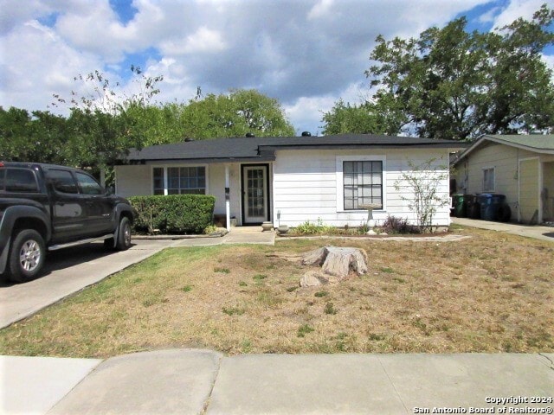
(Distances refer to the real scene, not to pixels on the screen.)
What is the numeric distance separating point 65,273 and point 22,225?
1.25m

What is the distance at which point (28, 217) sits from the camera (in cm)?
672

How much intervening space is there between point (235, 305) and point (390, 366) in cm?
229

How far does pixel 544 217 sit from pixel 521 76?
1847 centimetres

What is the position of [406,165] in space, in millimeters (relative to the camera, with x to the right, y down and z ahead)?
(4384, -1422, 13430)

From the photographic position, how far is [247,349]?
4.13 m

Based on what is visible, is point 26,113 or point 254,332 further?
point 26,113

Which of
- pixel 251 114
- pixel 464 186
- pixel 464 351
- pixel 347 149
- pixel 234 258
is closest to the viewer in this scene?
pixel 464 351

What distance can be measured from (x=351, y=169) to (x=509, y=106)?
22.4 meters

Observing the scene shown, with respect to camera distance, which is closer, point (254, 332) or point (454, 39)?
point (254, 332)

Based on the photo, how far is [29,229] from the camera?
6.79 meters

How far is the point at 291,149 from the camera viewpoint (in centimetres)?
1311

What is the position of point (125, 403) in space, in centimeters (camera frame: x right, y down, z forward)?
(-121, 157, 317)

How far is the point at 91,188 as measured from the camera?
8.94 meters

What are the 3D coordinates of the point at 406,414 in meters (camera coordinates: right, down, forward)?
(0.98, 1.57, 3.00)

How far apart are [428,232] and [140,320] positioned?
10455 millimetres

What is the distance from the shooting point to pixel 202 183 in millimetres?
14781

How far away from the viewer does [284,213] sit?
13.5 m

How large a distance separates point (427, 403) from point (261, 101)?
46949 millimetres

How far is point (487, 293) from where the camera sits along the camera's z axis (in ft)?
19.4

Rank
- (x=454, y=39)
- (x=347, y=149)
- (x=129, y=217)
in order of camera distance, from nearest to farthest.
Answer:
(x=129, y=217), (x=347, y=149), (x=454, y=39)

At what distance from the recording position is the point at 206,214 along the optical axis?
40.4 feet

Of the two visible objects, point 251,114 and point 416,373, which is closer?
point 416,373
